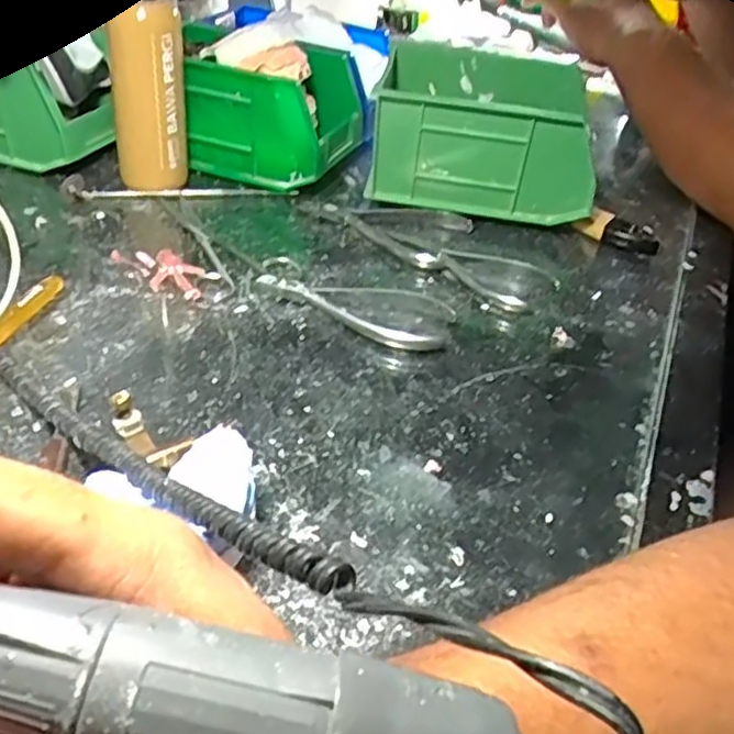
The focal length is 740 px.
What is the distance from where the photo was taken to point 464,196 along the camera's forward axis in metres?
0.56

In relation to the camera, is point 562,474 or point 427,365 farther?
point 427,365

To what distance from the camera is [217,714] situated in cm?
12.0

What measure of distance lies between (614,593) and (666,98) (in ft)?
2.04

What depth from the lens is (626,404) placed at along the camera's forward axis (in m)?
0.41

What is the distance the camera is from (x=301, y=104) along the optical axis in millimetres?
536

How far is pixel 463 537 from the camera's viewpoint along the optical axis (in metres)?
0.32

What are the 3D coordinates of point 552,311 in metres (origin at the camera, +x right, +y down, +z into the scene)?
(0.120, -0.036, 0.480)

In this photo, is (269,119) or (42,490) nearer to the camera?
(42,490)

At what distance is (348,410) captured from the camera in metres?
0.38

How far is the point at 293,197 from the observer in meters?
0.58

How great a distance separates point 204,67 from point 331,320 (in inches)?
9.56

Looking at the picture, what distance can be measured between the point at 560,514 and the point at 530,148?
294 mm

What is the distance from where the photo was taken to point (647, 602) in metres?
0.22

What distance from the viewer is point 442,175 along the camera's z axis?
0.55 metres

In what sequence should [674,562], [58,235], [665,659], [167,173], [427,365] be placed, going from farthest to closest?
[167,173] > [58,235] > [427,365] > [674,562] > [665,659]

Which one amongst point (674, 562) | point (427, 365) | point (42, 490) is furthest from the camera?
point (427, 365)

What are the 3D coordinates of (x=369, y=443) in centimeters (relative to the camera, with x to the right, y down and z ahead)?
(0.1, 3.8, 36.4)

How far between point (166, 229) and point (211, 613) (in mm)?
411

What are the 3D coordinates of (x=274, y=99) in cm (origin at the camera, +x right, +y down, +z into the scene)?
(-6.8, -19.6, 54.2)

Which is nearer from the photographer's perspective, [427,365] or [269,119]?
[427,365]

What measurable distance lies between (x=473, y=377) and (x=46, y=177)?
37.1cm

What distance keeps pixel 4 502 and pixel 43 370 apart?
0.908 ft
